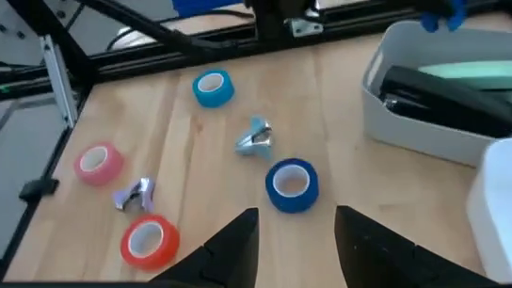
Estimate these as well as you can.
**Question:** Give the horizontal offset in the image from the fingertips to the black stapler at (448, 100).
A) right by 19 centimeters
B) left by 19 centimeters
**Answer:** A

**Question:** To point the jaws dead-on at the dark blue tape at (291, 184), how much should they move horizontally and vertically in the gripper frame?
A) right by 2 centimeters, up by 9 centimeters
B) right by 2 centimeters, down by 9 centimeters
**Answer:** B

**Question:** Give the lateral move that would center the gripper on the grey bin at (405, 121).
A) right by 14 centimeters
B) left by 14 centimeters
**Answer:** A

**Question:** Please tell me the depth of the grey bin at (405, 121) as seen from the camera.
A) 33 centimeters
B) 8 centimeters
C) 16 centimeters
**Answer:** A

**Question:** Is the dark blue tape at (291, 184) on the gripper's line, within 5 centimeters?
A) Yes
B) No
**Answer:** B

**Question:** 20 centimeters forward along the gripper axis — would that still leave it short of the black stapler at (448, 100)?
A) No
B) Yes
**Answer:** B

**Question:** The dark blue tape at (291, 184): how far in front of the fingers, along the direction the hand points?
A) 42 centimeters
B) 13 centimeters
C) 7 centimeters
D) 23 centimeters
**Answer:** D

